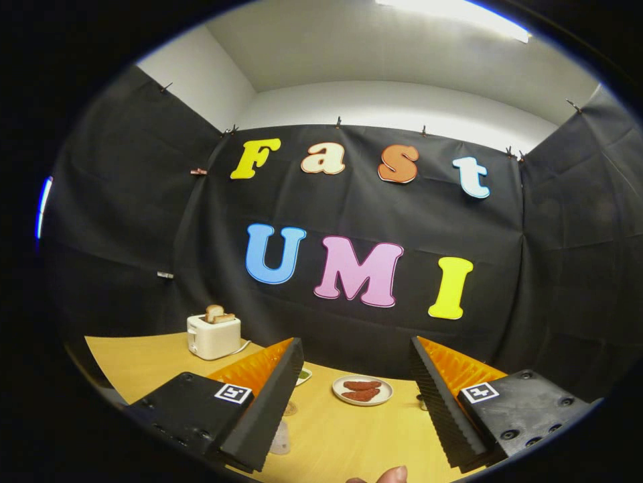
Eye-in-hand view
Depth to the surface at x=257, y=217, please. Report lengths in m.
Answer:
1.113 metres
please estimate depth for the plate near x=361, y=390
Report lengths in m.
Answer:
0.530 metres
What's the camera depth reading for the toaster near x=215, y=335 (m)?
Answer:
0.651 metres
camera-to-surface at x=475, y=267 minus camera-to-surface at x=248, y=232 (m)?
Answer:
-0.358 metres
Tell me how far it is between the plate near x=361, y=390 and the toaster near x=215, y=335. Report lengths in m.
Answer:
0.537 metres
